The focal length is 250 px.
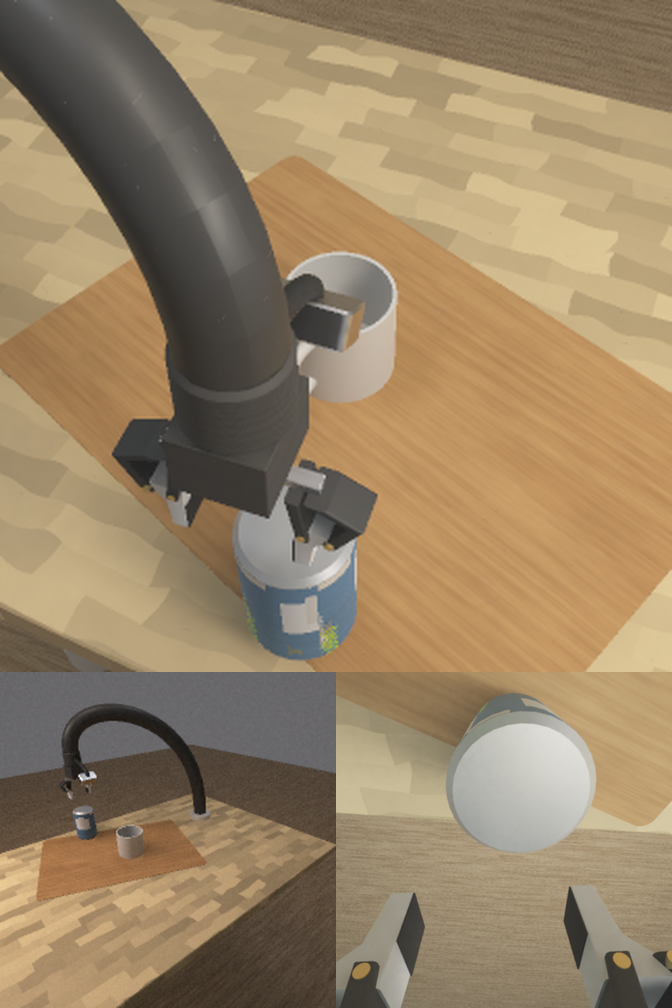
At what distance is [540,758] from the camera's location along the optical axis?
0.369ft

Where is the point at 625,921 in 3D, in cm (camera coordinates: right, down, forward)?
(74.8, 50.4, 157.3)

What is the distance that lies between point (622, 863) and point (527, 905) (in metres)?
0.568

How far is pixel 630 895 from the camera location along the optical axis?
144.5 cm

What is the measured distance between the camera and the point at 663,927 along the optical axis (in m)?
1.603

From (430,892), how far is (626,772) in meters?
1.359

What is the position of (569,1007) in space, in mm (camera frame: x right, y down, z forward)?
(569, 1454, 2210)

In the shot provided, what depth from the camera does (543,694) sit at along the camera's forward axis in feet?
0.638

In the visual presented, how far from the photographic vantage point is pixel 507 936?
1.652 metres

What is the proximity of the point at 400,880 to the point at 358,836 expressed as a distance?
322 millimetres

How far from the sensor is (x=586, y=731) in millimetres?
210

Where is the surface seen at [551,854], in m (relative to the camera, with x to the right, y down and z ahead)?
(0.239, 0.071, 1.278)

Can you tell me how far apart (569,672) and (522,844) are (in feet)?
0.460

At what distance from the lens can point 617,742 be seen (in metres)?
0.215

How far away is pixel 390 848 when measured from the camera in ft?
4.119

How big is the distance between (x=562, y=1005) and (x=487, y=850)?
1755mm

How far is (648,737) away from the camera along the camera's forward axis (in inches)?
8.38
